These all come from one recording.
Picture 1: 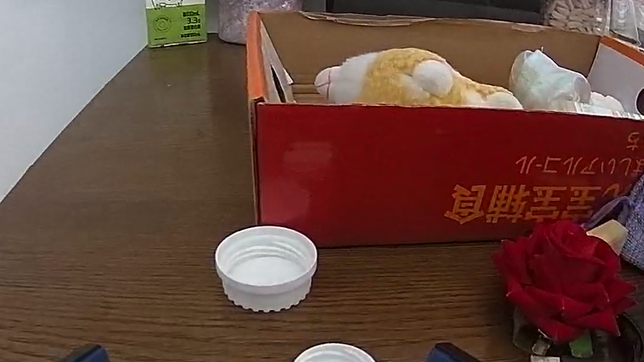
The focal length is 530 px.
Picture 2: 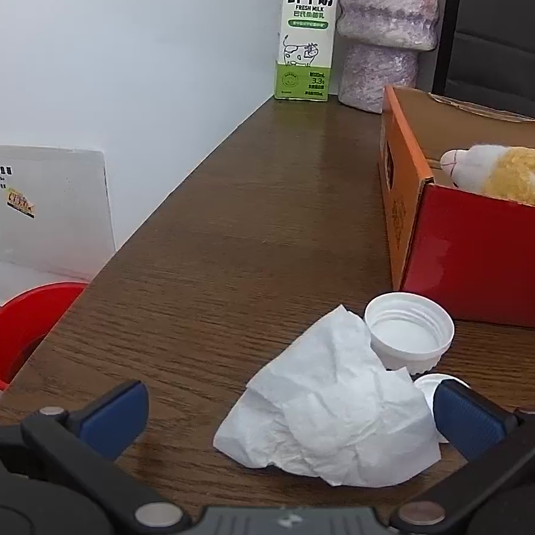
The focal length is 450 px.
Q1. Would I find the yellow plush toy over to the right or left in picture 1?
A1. right

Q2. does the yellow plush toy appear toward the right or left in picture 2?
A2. right

